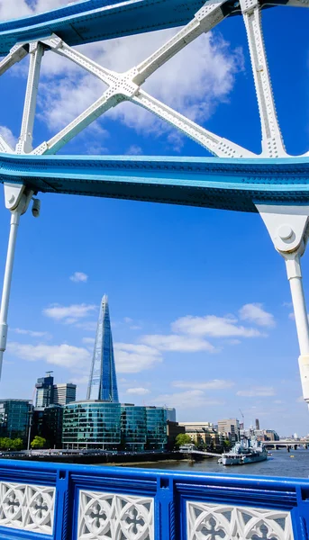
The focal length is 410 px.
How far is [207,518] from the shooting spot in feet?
9.00

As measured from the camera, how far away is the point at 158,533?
9.33 ft

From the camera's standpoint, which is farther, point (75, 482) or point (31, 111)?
point (31, 111)

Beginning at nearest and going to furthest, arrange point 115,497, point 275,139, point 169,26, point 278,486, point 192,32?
point 278,486 < point 115,497 < point 275,139 < point 192,32 < point 169,26

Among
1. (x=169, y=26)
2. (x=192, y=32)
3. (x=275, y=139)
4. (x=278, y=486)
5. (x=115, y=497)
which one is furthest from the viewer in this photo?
(x=169, y=26)

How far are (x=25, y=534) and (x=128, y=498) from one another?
109 cm

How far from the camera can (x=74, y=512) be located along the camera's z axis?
326 cm

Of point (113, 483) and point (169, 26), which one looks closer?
point (113, 483)

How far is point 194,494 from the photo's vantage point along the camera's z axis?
2.82 m

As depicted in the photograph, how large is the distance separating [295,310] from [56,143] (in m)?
4.56

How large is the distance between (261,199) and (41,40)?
5.82 m

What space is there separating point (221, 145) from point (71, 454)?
82275 millimetres

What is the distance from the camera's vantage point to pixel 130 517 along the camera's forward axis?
9.96 ft

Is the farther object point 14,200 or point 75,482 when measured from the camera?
point 14,200

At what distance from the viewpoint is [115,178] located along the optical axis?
18.0 ft

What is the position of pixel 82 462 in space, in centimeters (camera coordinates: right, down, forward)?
(-1179, 3146, 6625)

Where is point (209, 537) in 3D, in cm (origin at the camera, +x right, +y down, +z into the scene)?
(37, 180, 271)

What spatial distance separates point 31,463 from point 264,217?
3439 mm

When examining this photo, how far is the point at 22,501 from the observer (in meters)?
3.58

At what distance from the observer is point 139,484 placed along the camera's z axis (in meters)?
3.02

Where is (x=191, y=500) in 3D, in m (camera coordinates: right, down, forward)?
(0.26, 1.62, 2.83)

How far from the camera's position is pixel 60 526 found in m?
3.23

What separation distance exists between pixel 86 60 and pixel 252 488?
670 centimetres
